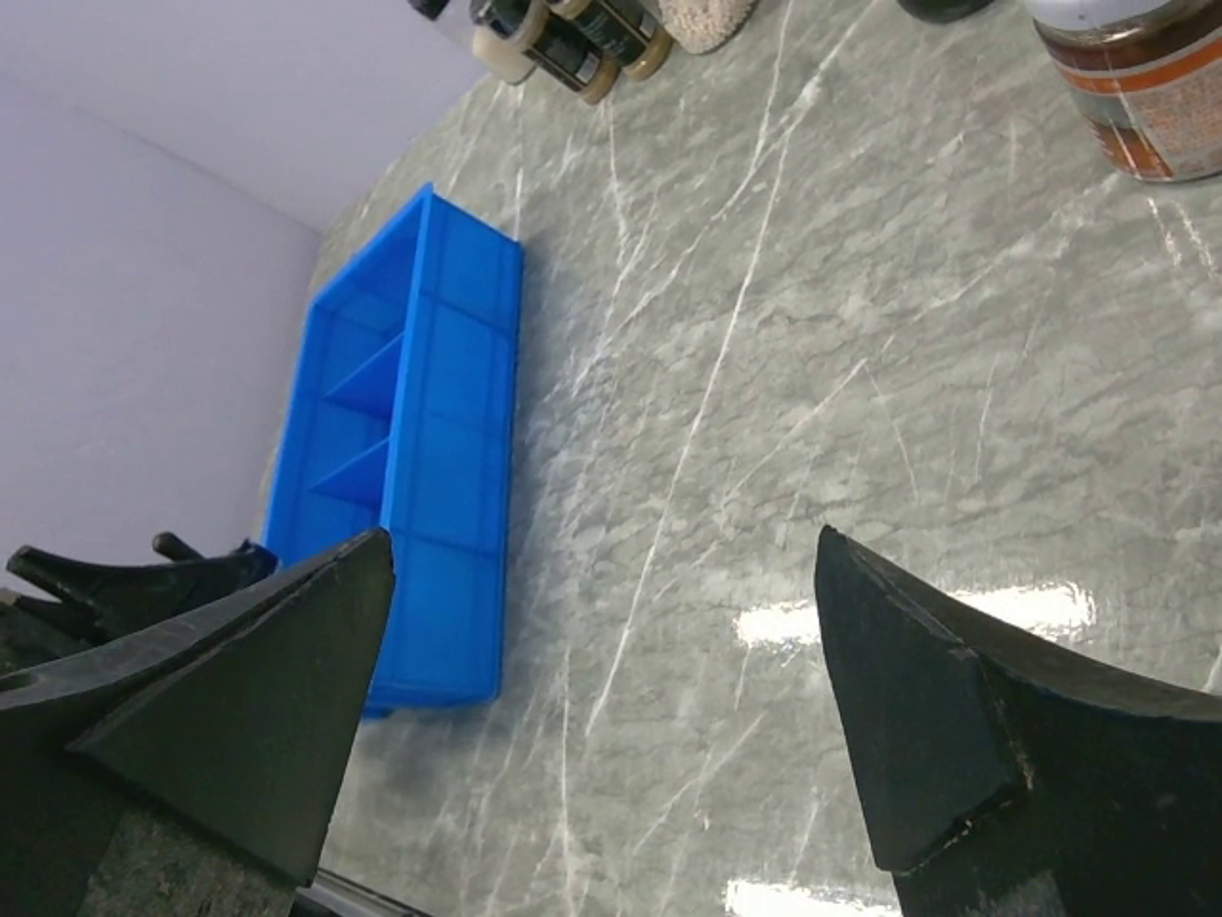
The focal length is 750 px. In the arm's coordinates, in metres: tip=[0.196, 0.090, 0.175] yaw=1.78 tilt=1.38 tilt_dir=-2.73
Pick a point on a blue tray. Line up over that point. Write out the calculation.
Blue tray: at (401, 409)
Spot straight below the gripper: (975, 650)
Error right in the picture ~ -0.267 m
Error up in the picture ~ 0.158 m
Picture right, in the arm's axes = (cos(yaw), sin(yaw)) = (cos(1.78), sin(1.78)) = (-0.208, 0.978)
Picture up, in the arm's axes = (-sin(yaw), cos(yaw)) = (-0.978, -0.208)
Move = error right * picture right + error up * picture up = -0.267 * (-0.208, 0.978) + 0.158 * (-0.978, -0.208) = (-0.099, -0.294) m
New position = tip + move = (0.196, 0.090) + (-0.099, -0.294) = (0.097, -0.204) m
Length of the move = sqrt((-0.099)**2 + (-0.294)**2) = 0.310 m
Already lined up (within 0.02 m)? 0.310 >= 0.02, so no
